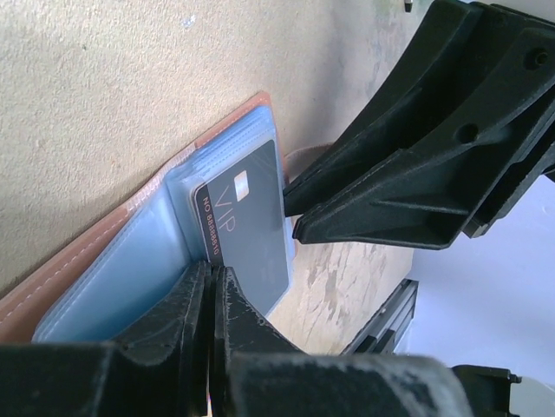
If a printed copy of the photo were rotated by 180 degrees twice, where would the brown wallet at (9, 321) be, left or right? Left
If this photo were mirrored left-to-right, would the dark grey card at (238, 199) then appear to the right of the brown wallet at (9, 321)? No
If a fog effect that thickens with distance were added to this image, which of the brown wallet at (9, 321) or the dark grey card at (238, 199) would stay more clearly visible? The brown wallet
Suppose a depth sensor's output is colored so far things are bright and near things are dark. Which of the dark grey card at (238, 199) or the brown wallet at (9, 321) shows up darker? The brown wallet
